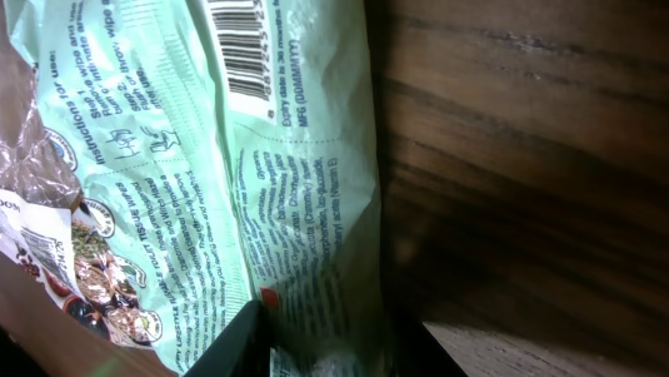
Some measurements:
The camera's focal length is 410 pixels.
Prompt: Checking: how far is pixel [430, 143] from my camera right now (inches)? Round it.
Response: Around 3 inches

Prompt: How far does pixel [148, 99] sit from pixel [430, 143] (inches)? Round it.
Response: Around 2 inches

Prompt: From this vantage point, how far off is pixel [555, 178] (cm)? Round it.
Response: Around 7 centimeters

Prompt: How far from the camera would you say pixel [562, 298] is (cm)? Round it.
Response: Around 8 centimeters

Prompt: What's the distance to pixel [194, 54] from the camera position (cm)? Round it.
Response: Around 7 centimeters

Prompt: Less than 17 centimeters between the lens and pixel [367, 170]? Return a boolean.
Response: True

